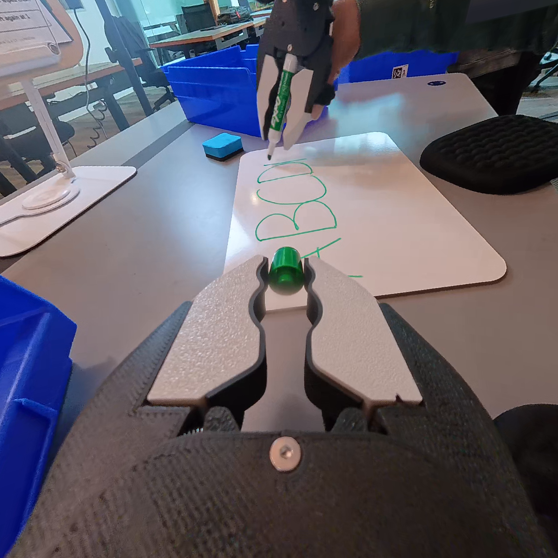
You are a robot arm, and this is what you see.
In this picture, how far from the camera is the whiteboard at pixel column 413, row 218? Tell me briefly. Maybe 25.2 cm.
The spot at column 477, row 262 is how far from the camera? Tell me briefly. The spot at column 477, row 262 sits about 20.3 cm away.
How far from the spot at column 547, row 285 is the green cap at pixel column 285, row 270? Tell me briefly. Approximately 20.0 cm.
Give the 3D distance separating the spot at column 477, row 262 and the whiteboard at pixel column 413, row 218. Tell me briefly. Roughly 7.3 cm in a straight line.
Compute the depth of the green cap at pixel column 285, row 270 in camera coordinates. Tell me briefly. Close to 12.4 cm.
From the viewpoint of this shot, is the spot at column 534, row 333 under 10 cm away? no
